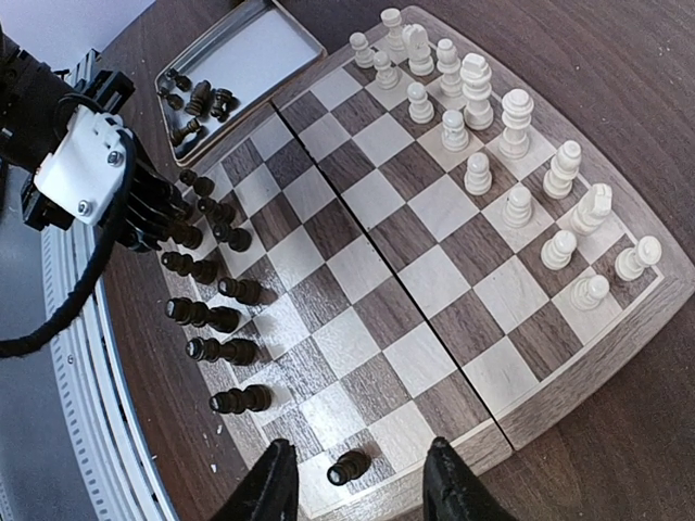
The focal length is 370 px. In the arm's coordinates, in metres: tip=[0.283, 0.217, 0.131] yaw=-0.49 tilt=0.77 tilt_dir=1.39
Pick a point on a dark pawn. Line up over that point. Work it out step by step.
Dark pawn: at (353, 464)
Where the gripper would land: (412, 415)
Gap right in the picture ~ -0.031 m
Gap up in the picture ~ -0.025 m
Picture right, in the arm's axes = (cos(yaw), sin(yaw)) = (cos(-0.49), sin(-0.49)) = (0.882, -0.471)
Picture up, in the arm's axes = (-sin(yaw), cos(yaw)) = (0.471, 0.882)
Move = gap right * picture right + gap up * picture up = -0.031 * (0.882, -0.471) + (-0.025) * (0.471, 0.882) = (-0.039, -0.007) m
New position = tip + move = (0.283, 0.217) + (-0.039, -0.007) = (0.244, 0.210) m
Distance to move = sqrt((-0.039)**2 + (-0.007)**2) = 0.040 m
Lined up to begin with (within 0.02 m)? 0.040 >= 0.02, so no
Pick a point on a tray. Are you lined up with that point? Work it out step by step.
Tray: at (256, 48)
Where the gripper would land: (412, 415)
Gap right in the picture ~ -0.134 m
Gap up in the picture ~ 0.331 m
Picture right, in the arm's axes = (cos(yaw), sin(yaw)) = (cos(-0.49), sin(-0.49)) = (0.882, -0.471)
Picture up, in the arm's axes = (-sin(yaw), cos(yaw)) = (0.471, 0.882)
Move = gap right * picture right + gap up * picture up = -0.134 * (0.882, -0.471) + 0.331 * (0.471, 0.882) = (0.038, 0.355) m
New position = tip + move = (0.283, 0.217) + (0.038, 0.355) = (0.321, 0.572) m
Distance to move = sqrt(0.038**2 + 0.355**2) = 0.357 m
Lined up (within 0.02 m)? 0.357 >= 0.02, so no
